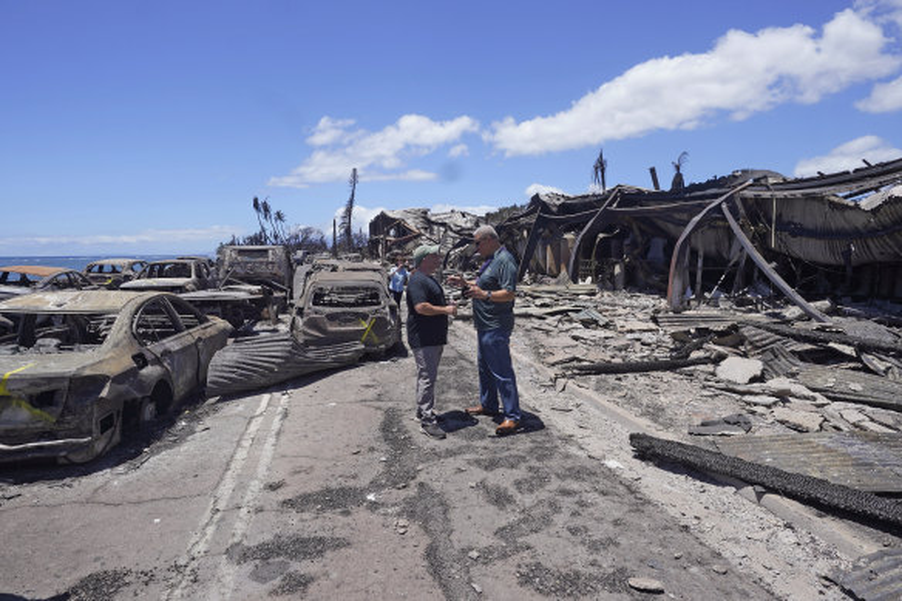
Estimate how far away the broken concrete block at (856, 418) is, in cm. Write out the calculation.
Edges: (839, 411), (865, 423)
True size ~ 29.9 cm
Size in pixels = sqrt((865 - 839)**2 + (423 - 411)**2) = 29 px
Focal length ~ 530 px
Depth = focal length * true size / size in pixels = 530 * 29.9 / 29 = 546.4 cm
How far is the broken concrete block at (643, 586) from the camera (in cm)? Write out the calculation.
Edges: (627, 583), (664, 587)
True size ~ 20.2 cm
Size in pixels = sqrt((664 - 627)**2 + (587 - 583)**2) = 37 px
Depth = focal length * true size / size in pixels = 530 * 20.2 / 37 = 289.4 cm
